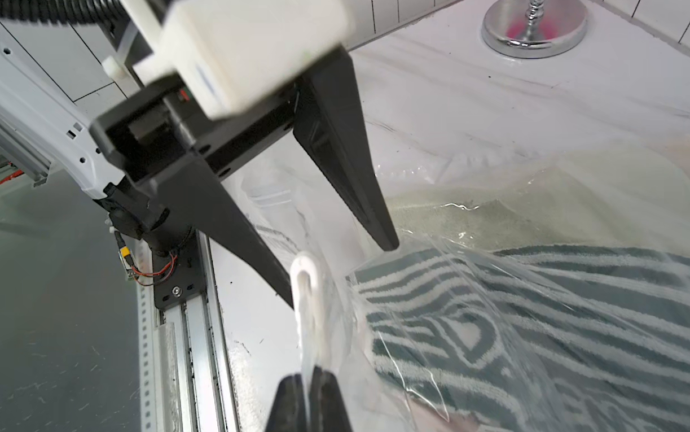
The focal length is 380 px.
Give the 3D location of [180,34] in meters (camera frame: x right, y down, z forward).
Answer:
(-0.027, -0.027, 0.056)

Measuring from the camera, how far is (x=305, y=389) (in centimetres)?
8.8

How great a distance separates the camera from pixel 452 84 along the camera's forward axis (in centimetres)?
62.4

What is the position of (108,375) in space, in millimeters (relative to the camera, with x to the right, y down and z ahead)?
(-287, 179, 447)

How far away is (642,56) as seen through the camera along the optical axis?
23.68 inches

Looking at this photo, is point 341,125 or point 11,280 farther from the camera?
point 11,280

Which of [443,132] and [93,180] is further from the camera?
[443,132]

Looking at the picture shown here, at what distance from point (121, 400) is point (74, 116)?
0.302 metres

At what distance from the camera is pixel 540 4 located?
0.612 meters

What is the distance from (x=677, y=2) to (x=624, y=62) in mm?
95

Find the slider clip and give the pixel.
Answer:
(306,300)

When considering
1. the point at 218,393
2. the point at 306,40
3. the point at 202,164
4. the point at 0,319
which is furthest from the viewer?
the point at 0,319

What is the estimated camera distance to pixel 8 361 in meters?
0.471

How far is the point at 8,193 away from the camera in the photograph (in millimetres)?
640

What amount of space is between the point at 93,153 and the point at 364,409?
0.369m

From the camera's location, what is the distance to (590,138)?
0.535 meters

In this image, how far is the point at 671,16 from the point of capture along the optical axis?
0.591m

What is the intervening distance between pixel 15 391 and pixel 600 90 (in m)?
0.872
